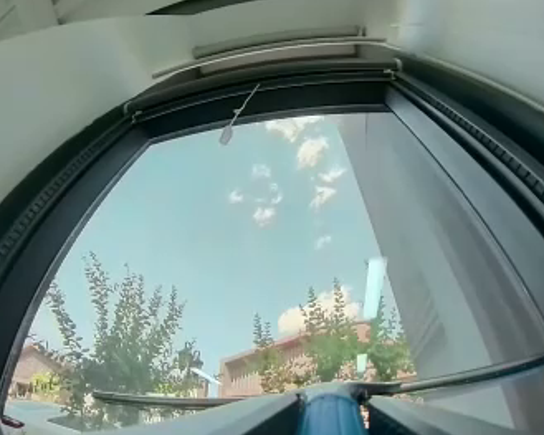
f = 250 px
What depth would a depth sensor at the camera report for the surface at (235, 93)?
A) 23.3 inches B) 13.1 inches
A)
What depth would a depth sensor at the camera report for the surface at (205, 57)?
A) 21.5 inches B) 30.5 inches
B)
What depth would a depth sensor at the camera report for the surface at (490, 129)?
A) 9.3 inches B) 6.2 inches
A)
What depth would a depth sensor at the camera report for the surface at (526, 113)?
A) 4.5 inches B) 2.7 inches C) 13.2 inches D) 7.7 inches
D)
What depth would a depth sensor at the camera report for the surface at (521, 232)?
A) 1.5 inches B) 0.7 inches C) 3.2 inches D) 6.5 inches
D)
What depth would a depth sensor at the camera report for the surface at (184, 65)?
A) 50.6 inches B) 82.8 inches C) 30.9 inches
C)
